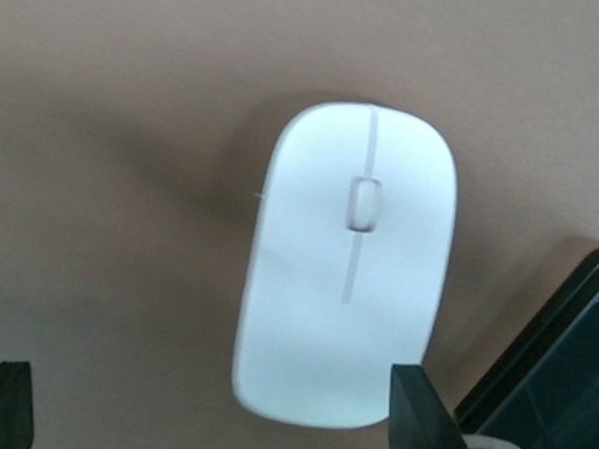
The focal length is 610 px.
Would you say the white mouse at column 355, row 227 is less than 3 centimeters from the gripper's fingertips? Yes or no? no
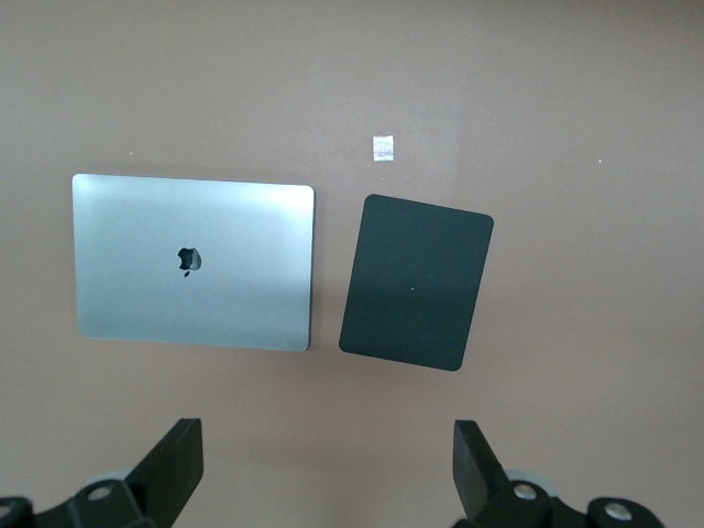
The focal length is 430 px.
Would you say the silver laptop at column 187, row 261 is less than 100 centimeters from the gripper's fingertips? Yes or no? yes
